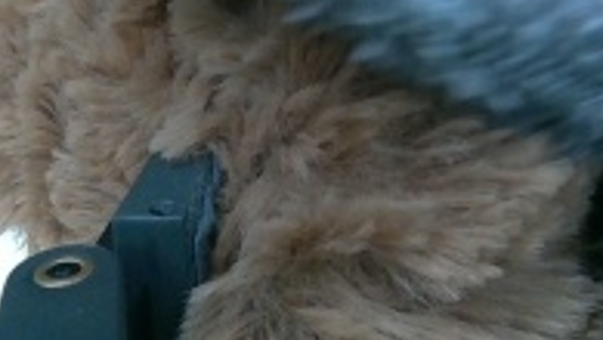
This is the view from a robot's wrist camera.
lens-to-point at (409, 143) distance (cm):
8.2
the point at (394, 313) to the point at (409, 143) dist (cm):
2.0
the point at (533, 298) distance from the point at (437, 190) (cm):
1.8
